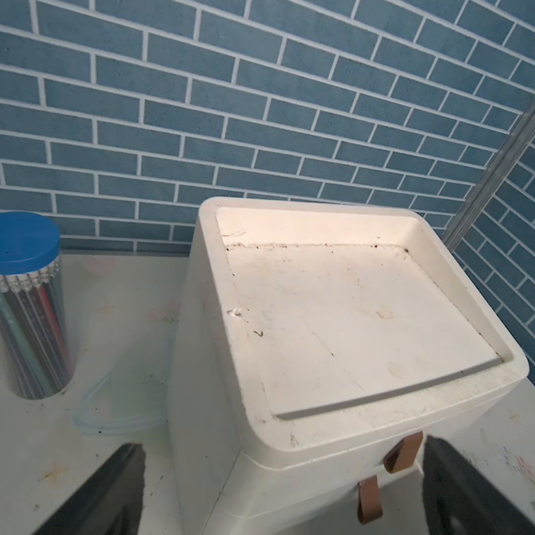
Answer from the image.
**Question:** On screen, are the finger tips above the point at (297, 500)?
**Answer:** Yes.

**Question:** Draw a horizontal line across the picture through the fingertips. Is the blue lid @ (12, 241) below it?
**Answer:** No.

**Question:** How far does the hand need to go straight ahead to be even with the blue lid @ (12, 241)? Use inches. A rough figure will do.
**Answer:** 8 inches.

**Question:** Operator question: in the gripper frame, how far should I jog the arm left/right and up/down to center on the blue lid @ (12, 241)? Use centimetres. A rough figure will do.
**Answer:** Left 23 centimetres / down 4 centimetres.

